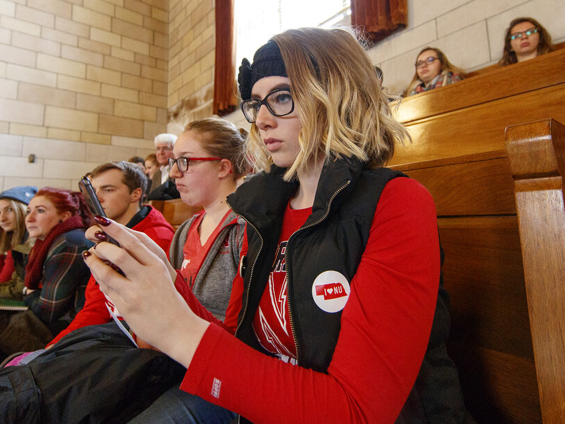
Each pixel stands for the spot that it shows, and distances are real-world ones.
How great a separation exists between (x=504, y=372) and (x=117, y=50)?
594 cm

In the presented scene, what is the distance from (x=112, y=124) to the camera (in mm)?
5007

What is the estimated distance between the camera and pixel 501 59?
225 centimetres

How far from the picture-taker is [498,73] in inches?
60.1

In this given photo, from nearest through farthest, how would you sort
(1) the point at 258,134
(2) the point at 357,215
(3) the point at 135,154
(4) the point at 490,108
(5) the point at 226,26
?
(2) the point at 357,215 → (1) the point at 258,134 → (4) the point at 490,108 → (5) the point at 226,26 → (3) the point at 135,154

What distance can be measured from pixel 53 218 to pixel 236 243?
137 centimetres

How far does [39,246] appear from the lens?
191 centimetres

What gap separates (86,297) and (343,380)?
1.23m

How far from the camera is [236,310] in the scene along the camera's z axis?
0.86 meters

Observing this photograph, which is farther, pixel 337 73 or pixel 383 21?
pixel 383 21

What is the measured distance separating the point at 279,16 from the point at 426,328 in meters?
4.15

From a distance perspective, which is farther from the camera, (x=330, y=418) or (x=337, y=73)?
(x=337, y=73)

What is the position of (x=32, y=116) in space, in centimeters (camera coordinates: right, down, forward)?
(-320, -122, 440)

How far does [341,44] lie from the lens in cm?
77

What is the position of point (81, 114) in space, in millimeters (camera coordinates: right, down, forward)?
(-2764, -1338, 4761)

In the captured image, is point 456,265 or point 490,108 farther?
point 490,108

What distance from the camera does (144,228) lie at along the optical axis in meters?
1.71

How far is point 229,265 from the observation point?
117 cm

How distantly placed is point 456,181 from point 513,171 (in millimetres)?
351

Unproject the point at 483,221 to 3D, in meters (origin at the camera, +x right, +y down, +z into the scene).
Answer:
(0.46, 0.02, 0.85)

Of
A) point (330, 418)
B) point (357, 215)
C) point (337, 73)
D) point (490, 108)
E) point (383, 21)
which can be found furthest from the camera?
point (383, 21)

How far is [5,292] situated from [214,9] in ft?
13.9

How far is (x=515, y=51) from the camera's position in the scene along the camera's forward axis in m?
2.17
